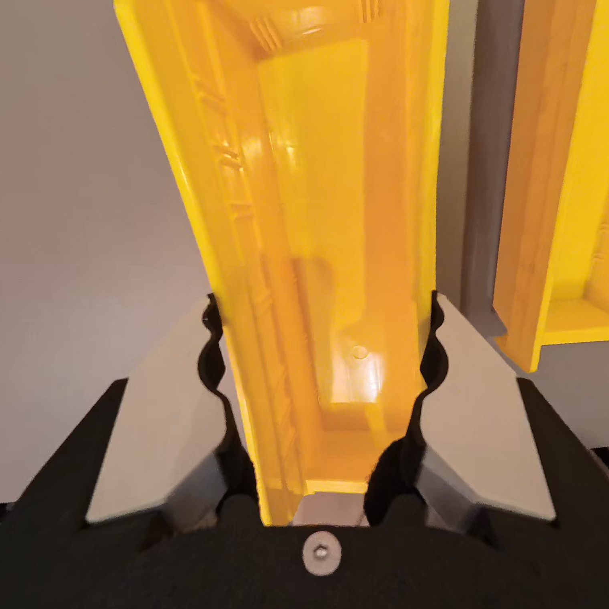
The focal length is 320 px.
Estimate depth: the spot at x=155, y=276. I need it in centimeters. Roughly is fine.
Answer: Its depth is about 33 cm.
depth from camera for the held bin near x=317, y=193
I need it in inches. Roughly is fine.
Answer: Roughly 8 in from the viewpoint.
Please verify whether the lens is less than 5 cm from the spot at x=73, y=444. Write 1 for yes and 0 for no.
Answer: 0
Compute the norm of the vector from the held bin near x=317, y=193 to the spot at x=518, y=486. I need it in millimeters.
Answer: Roughly 189 mm.
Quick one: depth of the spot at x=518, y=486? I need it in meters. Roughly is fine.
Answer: Roughly 0.06 m.
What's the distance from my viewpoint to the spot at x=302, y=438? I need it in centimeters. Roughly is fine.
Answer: It's 22 cm away.
